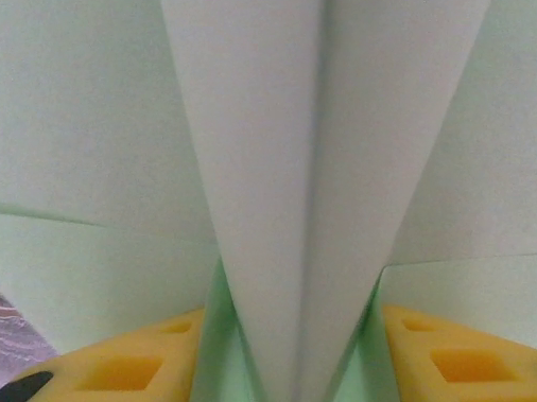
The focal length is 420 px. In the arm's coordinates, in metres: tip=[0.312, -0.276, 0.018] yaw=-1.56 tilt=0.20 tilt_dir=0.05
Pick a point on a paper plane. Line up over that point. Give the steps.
Paper plane: at (315, 181)
Where the gripper would land: (294, 328)
Gap right in the picture: about 0.003 m
Gap up in the picture: about 0.036 m
Picture right, in the arm's axes = (cos(yaw), sin(yaw)) = (cos(-1.56), sin(-1.56)) = (0.011, -1.000)
Picture up, in the arm's axes = (-sin(yaw), cos(yaw)) = (1.000, 0.011)
Move = gap right * picture right + gap up * picture up = 0.003 * (0.011, -1.000) + 0.036 * (1.000, 0.011) = (0.036, -0.003) m
New position = tip + move = (0.312, -0.276) + (0.036, -0.003) = (0.348, -0.279) m
Length of the move = sqrt(0.036^2 + (-0.003)^2) = 0.036 m
Already lined up (within 0.02 m)? 0.036 >= 0.02, so no
